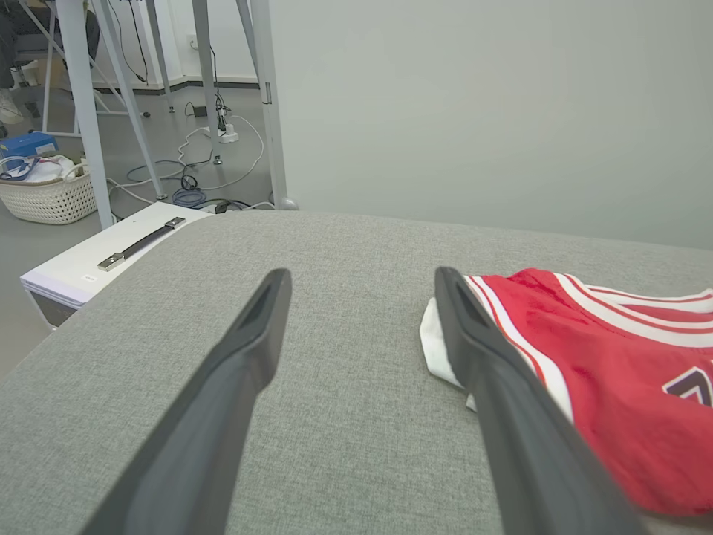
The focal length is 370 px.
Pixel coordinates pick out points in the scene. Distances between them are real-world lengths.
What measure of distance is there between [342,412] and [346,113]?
50.1 centimetres

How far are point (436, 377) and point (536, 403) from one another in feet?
0.565

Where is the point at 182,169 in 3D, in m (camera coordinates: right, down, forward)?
(-0.717, -0.406, 1.455)

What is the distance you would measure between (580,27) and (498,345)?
0.567 metres

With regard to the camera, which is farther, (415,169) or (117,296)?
(415,169)

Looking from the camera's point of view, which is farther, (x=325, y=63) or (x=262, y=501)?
(x=325, y=63)

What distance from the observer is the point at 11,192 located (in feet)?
3.350

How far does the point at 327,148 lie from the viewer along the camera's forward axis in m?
0.627

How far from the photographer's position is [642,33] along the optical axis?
447 mm

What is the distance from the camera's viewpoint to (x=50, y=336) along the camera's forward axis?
28.0cm

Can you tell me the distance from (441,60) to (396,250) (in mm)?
335

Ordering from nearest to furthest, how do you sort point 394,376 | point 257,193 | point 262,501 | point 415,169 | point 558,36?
1. point 262,501
2. point 394,376
3. point 558,36
4. point 415,169
5. point 257,193

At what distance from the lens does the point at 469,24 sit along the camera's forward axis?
48.0 cm

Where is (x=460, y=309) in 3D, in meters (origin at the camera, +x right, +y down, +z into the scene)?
(0.025, 0.010, 0.087)

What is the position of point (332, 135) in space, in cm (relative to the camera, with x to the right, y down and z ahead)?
(-4.1, -22.6, 61.1)

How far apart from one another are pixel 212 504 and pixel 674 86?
2.218 ft

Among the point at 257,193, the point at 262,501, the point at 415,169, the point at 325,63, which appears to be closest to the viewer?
the point at 262,501

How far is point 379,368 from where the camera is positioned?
23.5 centimetres

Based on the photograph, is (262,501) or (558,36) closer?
(262,501)

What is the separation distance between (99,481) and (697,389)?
320 millimetres

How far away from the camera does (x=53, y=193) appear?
3.342 feet

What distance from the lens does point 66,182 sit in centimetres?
103.2

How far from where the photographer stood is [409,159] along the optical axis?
60.8 centimetres
